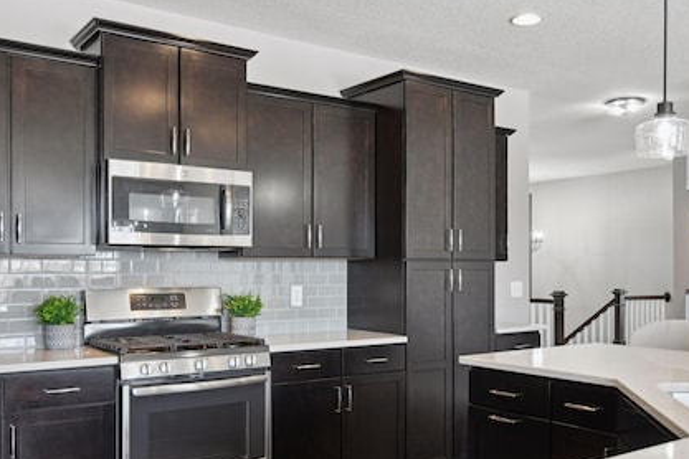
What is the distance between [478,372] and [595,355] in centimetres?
50

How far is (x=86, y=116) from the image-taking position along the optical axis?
11.6 feet

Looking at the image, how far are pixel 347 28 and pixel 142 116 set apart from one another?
141 centimetres

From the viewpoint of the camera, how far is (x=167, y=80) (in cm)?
368

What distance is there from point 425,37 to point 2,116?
244 centimetres

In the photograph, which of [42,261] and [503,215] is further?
[503,215]

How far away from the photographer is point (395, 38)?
4582 millimetres

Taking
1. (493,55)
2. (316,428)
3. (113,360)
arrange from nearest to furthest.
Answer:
(113,360)
(316,428)
(493,55)

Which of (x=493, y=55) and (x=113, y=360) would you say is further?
(x=493, y=55)

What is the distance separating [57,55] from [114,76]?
0.86ft

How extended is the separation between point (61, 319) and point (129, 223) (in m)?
0.56

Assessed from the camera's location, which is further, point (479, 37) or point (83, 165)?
point (479, 37)

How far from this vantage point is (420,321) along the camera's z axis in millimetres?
4361

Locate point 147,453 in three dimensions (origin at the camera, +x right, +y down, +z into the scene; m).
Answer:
(-0.88, 1.01, 3.30)

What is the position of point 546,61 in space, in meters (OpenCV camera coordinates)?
(1.38, -1.14, 5.06)

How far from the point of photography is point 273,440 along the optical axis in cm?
375

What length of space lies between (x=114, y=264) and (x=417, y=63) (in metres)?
2.49

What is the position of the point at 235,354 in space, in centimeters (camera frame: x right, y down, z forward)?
(-53, 61, 358)

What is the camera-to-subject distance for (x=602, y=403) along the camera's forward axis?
8.35 feet

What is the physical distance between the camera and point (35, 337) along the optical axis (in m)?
3.63

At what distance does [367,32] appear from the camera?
14.6 feet

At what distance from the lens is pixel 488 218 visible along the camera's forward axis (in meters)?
4.73

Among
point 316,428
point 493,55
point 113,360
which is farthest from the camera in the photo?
point 493,55
